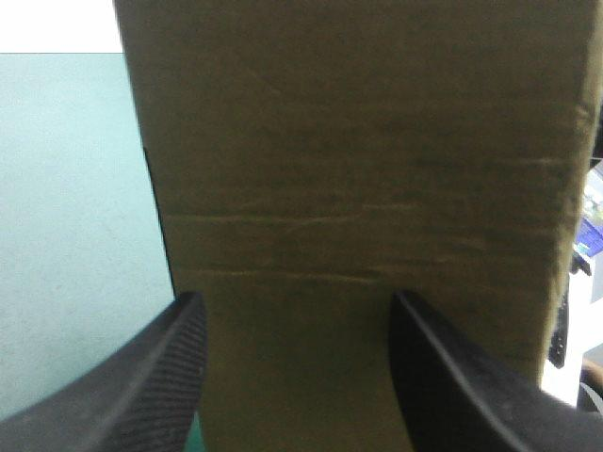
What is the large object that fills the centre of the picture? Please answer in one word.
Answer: Box
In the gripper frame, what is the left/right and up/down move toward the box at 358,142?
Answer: Slide 1.3 cm right and 4.6 cm up.
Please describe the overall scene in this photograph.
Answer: A large brown object with horizontal creases fills most of the view, with two blurred dark gripper fingers in front of its lower part. A pale blue-green surface is visible on the left, with a white area above it. On the right, a narrow strip shows partly hidden items, including something blue-purple and some dark objects, against a light background.
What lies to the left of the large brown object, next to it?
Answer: A pale blue-green surface
